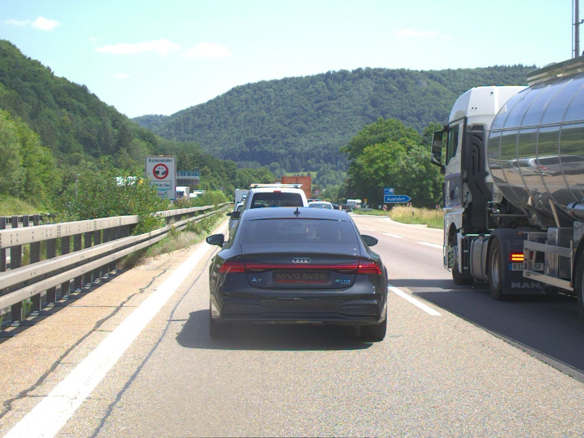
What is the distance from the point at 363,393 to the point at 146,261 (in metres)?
18.1

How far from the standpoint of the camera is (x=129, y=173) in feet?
96.2

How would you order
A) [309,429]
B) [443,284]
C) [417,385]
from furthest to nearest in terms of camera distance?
[443,284]
[417,385]
[309,429]

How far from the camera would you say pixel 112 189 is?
1133 inches

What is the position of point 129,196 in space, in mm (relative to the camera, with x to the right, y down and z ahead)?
(-3653, -506, 28068)

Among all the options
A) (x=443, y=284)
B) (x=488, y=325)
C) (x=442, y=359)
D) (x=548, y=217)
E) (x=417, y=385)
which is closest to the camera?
(x=417, y=385)

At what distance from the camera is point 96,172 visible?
28.6 metres

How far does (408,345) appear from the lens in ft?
42.7

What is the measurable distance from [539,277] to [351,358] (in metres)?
6.75

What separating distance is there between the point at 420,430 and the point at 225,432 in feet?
4.20

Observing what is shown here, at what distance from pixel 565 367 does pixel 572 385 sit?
108 centimetres

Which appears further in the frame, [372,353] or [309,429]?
[372,353]

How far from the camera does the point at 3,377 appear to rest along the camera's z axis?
10366 millimetres

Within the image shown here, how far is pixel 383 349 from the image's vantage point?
12766 mm

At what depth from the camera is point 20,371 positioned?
1070cm

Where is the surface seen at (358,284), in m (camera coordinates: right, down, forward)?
(0.65, 0.63, 12.15)

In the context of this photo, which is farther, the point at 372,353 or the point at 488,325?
the point at 488,325

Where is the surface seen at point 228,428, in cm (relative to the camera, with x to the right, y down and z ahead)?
(-42, 139, 833)

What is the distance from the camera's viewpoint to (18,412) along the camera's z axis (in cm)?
873

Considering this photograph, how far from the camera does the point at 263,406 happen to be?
9.09 meters

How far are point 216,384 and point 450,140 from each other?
45.5ft

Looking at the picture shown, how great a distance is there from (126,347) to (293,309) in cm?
188

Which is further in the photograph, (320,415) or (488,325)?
(488,325)
